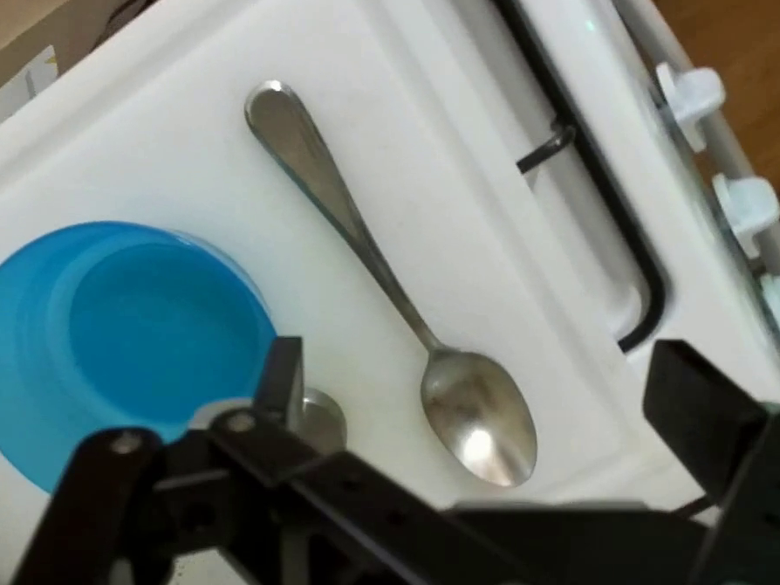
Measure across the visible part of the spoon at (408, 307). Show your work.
Actual size ≈ 19.3 cm
Edge pixels: (260, 85), (524, 481)
Size in the image = √((524 − 260)² + (481 − 85)²) = 476 px
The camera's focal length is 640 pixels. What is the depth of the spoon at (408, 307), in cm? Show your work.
Depth = focal length × actual size ÷ size in the image = 640 × 19.3 ÷ 476 = 25.9 cm
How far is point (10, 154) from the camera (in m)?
0.260
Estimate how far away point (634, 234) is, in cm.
30.8
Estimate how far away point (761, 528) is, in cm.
8.2
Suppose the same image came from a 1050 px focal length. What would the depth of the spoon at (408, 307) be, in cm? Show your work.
Depth = focal length × actual size ÷ size in the image = 1050 × 19.3 ÷ 476 = 42.6 cm
